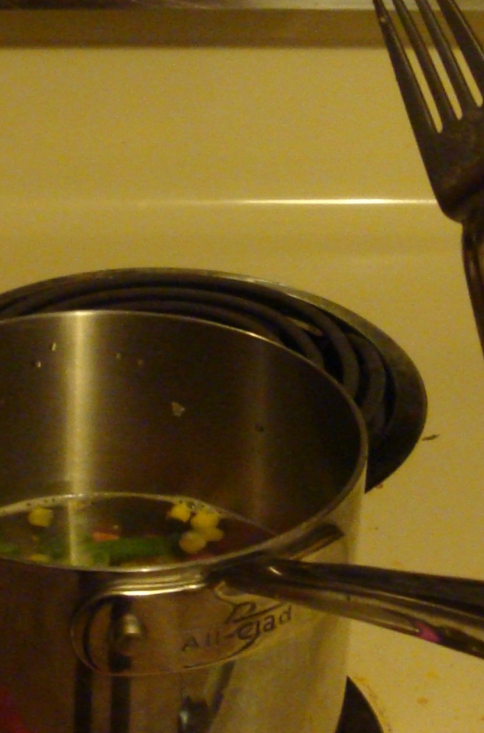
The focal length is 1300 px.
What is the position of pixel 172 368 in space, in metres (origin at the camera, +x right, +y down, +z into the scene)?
(-0.03, 0.00, 0.50)

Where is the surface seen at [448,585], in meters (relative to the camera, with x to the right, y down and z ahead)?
(0.04, 0.05, 0.28)

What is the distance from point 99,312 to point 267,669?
183mm

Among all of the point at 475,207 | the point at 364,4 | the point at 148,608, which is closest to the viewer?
the point at 148,608

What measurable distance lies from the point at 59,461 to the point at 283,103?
0.29 m

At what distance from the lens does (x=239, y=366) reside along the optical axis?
0.48m

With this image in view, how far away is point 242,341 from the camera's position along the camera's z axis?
48 cm

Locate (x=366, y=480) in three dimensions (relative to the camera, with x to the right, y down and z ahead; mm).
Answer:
(54, 49, 563)

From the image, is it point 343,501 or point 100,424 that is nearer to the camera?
point 343,501

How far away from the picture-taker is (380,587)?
293 mm

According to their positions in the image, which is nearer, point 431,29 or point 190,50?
point 431,29

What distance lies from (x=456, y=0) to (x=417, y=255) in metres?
0.14

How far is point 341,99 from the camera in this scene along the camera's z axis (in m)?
0.73

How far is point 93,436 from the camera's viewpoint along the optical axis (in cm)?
53

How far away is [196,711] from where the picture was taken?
340 millimetres

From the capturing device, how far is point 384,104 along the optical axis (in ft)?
2.39

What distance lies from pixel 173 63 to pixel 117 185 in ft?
0.25

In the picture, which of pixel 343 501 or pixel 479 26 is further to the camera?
pixel 479 26

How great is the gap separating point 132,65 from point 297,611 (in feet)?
1.45

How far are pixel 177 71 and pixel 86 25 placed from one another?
2.2 inches

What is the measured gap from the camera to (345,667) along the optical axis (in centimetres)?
39

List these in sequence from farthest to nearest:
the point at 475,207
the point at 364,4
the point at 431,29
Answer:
the point at 364,4 > the point at 431,29 > the point at 475,207

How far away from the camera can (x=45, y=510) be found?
523mm
